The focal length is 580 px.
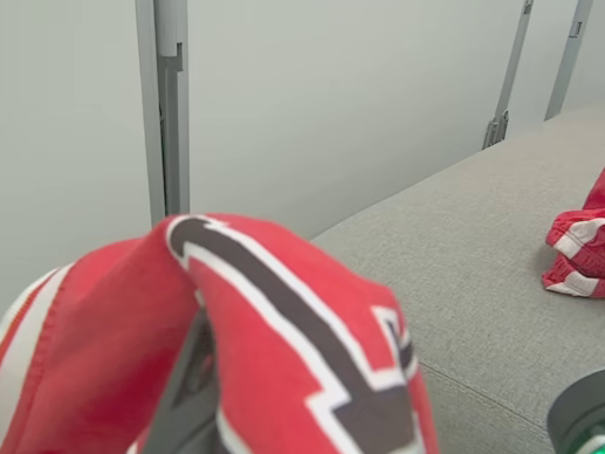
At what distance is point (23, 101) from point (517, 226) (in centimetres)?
52.2

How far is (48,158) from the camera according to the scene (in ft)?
2.019

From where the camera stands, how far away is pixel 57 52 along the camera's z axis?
587mm

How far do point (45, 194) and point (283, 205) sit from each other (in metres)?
0.456

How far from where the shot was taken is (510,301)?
1.617ft

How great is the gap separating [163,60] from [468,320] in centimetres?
47.3

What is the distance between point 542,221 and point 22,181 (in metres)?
0.551

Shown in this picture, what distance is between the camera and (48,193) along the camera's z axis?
62.7 centimetres

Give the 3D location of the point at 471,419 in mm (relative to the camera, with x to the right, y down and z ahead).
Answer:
(126, 144, 424)

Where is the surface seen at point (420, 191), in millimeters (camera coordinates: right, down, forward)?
(147, -43, 736)

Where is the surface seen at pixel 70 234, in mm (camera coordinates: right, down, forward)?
(-277, 9, 667)

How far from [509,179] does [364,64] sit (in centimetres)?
40.0

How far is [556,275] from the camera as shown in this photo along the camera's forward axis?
0.505 metres

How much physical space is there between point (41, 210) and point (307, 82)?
473mm

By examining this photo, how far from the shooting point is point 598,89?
1.425m

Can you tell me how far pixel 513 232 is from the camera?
60.0cm

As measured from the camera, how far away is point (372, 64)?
1.054 m

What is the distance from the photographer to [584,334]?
46.0 cm
